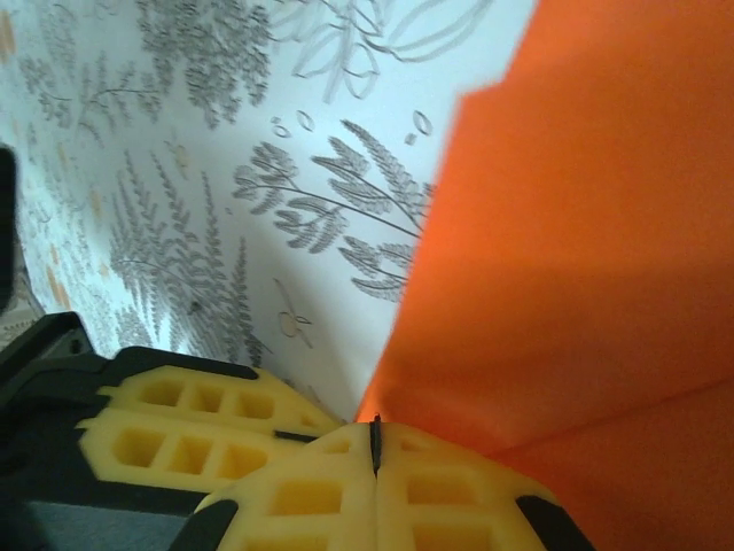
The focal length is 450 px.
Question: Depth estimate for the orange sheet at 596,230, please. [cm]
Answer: ~6.5 cm

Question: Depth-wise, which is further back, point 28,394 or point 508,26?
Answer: point 28,394

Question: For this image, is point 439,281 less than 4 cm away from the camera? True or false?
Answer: false

